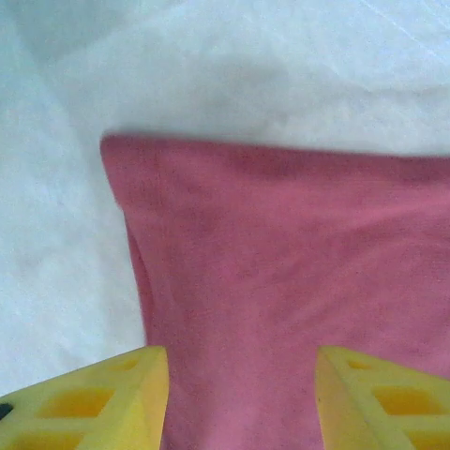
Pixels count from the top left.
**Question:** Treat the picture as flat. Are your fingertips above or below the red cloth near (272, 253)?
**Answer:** Below.

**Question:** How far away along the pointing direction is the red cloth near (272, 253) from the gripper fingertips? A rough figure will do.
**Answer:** 6 cm.

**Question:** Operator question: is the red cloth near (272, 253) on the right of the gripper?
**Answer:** Yes.

